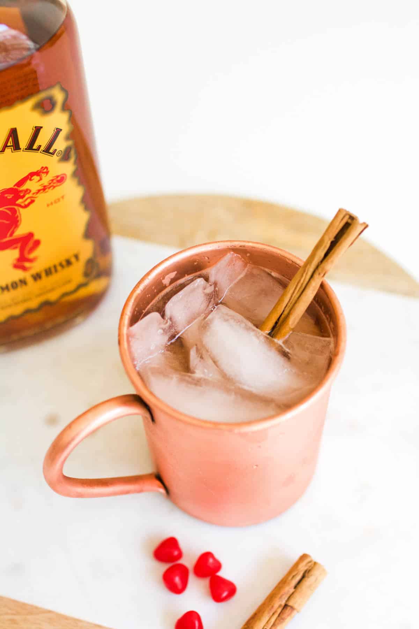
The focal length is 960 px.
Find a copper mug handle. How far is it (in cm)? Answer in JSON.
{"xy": [78, 436], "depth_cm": 36.2}
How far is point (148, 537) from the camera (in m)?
0.421
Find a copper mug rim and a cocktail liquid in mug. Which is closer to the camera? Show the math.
Copper mug rim: pixel (210, 423), depth ≈ 34.6 cm
Cocktail liquid in mug: pixel (228, 345), depth ≈ 38.7 cm
Depths: 34.6 < 38.7
Closer: copper mug rim
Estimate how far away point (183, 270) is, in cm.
40.9
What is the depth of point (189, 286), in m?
0.407
